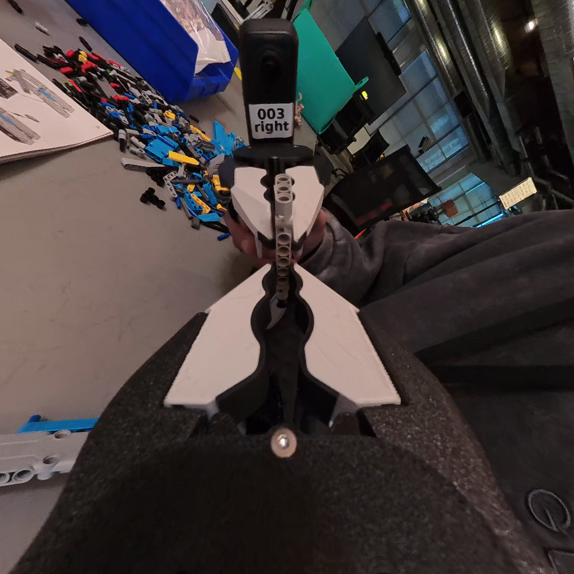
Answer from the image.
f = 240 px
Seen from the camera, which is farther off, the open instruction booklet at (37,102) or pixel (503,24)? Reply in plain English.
Pixel (503,24) is deeper.
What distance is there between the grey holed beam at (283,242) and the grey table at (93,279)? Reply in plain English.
Best guess: 18.4 centimeters.
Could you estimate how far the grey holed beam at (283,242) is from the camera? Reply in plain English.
The depth is 12.1 centimeters.
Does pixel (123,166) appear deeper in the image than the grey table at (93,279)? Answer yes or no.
yes
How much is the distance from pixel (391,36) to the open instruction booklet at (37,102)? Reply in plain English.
Best guess: 671.4 centimeters.
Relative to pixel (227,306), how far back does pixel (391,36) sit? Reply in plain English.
It's 449.5 centimeters farther away.
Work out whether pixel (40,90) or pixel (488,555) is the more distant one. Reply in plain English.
Farther: pixel (40,90)
